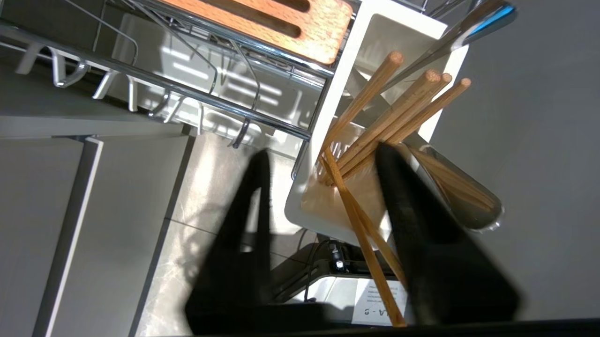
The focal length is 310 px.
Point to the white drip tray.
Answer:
(187,65)

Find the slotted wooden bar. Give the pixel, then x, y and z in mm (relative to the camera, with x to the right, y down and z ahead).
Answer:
(300, 21), at (2, -97, 195)

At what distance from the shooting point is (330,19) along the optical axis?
0.642 ft

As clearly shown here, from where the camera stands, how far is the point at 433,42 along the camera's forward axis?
205 mm

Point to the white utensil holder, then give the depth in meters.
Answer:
(403, 35), 0.207 meters

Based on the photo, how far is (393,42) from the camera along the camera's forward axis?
216 mm

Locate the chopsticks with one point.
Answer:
[375,126]

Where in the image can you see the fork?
(474, 23)

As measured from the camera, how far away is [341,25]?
196 millimetres

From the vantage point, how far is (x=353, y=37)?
19.6 centimetres

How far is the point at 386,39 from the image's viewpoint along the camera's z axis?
21.4 centimetres

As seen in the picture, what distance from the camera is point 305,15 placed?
195 millimetres

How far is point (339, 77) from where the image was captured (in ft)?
0.653

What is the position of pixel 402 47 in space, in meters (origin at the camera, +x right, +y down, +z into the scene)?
(0.075, -0.090, 0.217)

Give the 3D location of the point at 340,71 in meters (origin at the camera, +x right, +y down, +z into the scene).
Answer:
(0.027, -0.066, 0.198)
